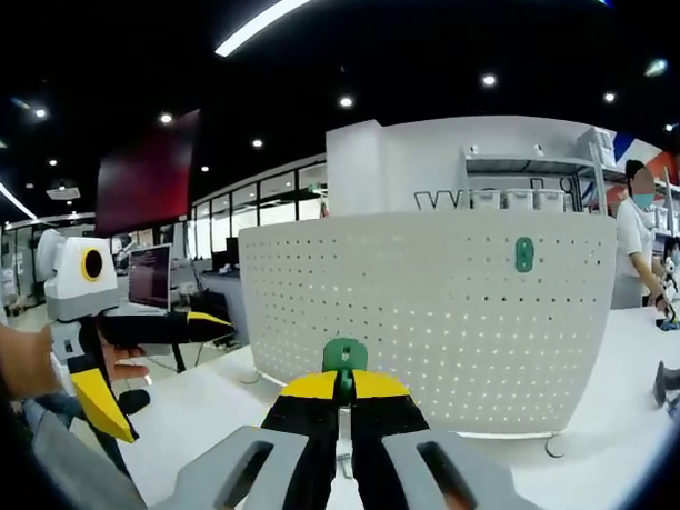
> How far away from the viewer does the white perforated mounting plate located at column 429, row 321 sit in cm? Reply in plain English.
The depth is 30.5 centimetres.
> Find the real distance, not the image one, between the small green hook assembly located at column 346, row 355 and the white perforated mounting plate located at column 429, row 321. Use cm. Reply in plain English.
~22.1 centimetres
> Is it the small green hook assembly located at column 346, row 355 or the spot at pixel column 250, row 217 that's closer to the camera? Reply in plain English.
That's the small green hook assembly located at column 346, row 355.
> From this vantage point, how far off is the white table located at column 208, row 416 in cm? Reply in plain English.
Maybe 33.9 centimetres.
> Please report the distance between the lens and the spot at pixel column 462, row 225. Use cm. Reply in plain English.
27.3 centimetres from the camera.
